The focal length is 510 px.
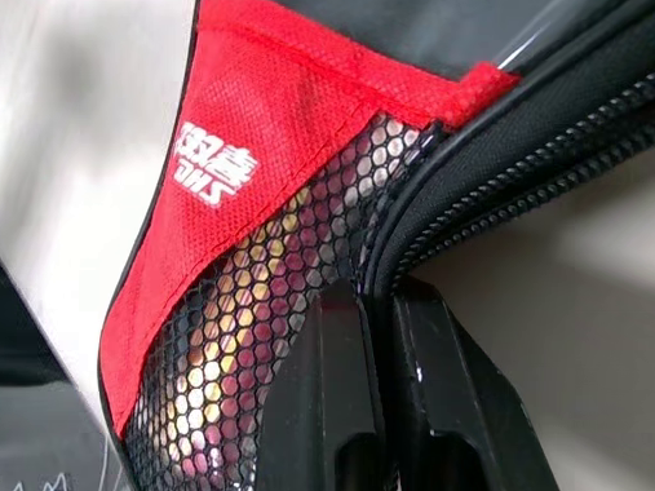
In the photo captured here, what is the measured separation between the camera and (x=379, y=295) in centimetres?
8.4

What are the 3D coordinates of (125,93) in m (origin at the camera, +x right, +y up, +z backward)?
(-0.089, 0.067, -0.224)

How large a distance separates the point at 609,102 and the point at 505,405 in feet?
0.136

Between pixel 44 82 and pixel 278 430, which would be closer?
pixel 278 430

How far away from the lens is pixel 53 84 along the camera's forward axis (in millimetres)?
280

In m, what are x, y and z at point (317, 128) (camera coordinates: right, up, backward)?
(-0.002, 0.023, -0.102)

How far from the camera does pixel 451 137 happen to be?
8.0cm

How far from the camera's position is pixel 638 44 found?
0.064 metres

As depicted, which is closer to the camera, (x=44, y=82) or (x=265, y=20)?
(x=265, y=20)

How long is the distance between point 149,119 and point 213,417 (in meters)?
0.143

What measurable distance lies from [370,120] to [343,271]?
0.029m

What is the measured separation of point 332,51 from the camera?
0.107 metres

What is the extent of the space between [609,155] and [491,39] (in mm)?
32

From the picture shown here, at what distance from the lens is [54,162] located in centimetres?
26.2

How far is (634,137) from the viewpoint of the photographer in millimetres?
69

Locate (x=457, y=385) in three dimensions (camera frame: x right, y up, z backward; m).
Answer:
(0.017, -0.018, -0.066)

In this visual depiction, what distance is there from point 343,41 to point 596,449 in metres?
0.092

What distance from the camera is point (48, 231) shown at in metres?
0.259

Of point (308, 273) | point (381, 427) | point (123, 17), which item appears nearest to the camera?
point (381, 427)

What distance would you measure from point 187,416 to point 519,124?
0.089m

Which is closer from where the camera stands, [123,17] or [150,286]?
[150,286]

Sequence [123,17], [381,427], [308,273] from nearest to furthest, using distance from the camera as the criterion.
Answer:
[381,427] → [308,273] → [123,17]

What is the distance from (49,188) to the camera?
0.263 meters
